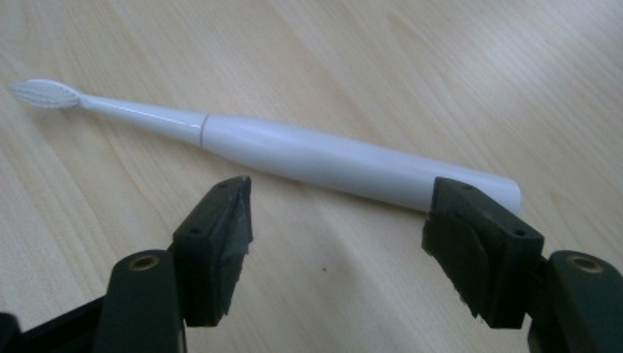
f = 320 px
At what distance from the camera does the toothbrush at (294,150) appear, in cm? Digits only.
14.7
What depth would a depth sensor at the camera report for the point at (44,58), in cm? Digits only.
16.2
Guess how far the point at (56,274) is from the lens. Use cm. Digits only.
13.0
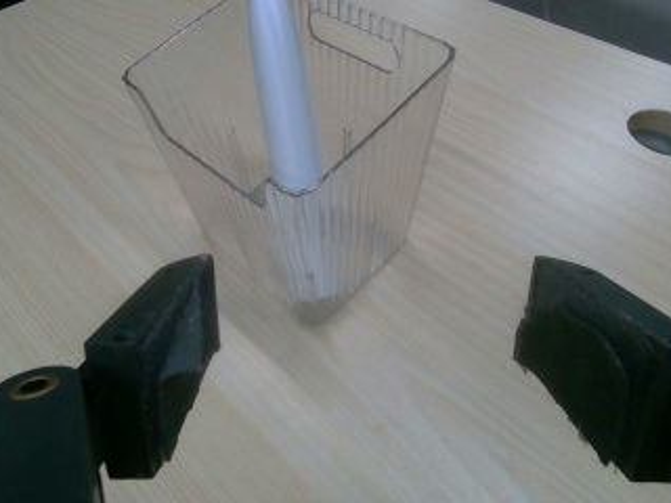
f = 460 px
At what distance from the camera does the container at (368,202) appear, in cm? Digits only.
18.6
What depth would a depth sensor at the camera report for the point at (405,63), in cm? Digits only.
19.4
Guess how far the point at (42,116) is from the lens. Use cm. Digits only.
34.3
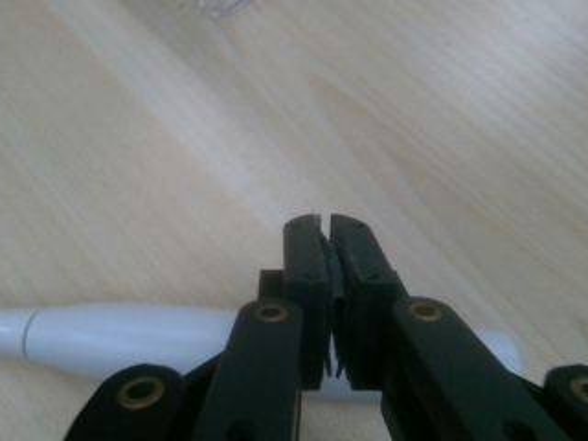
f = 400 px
At what distance from the camera does the toothbrush handle at (127,339) appear, in cm? Digits only.
10.0
What depth would a depth sensor at the camera report for the point at (140,230), in cm? Digits only.
15.2
Guess how far the point at (394,307) is from the lens. Use cm. Digits only.
7.2
